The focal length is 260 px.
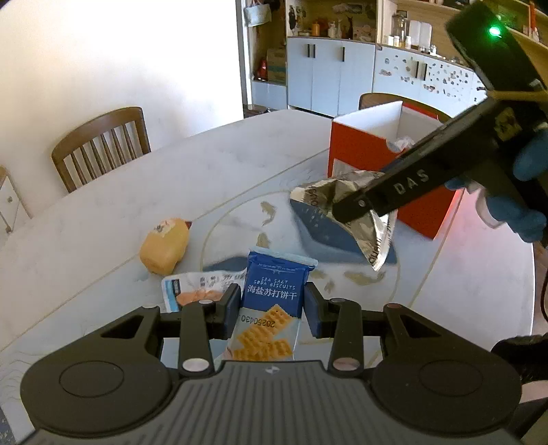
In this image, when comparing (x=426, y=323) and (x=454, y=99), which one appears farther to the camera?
(x=454, y=99)

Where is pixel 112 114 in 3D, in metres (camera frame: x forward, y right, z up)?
(0.859, -0.670, 0.476)

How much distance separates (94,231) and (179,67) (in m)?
1.026

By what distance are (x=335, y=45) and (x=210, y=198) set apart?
7.443 ft

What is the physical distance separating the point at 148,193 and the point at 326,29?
2683 millimetres

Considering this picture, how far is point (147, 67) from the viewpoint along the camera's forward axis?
0.897 m

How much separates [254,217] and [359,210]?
0.199 m

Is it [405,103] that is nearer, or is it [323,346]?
[323,346]

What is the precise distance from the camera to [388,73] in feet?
5.450

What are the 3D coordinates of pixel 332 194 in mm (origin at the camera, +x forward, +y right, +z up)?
(204, 50, 27)

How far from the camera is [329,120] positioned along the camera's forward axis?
66.5 cm

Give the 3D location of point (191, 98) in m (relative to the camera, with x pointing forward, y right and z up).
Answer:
(1.146, -0.404, 0.656)

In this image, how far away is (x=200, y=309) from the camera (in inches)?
3.72

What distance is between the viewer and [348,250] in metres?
0.312

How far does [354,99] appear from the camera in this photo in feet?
6.710

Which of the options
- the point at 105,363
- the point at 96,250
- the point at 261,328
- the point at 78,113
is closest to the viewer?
the point at 105,363

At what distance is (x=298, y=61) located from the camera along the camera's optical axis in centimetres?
222.7

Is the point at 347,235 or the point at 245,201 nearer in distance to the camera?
the point at 347,235

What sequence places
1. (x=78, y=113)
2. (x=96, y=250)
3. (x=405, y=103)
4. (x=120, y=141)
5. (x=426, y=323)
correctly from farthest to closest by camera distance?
(x=120, y=141)
(x=78, y=113)
(x=405, y=103)
(x=96, y=250)
(x=426, y=323)

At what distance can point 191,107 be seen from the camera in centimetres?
117.0

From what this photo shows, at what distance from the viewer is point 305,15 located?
206.4 centimetres

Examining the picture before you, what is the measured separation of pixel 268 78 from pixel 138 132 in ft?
7.235

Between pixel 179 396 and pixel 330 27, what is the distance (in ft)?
9.550
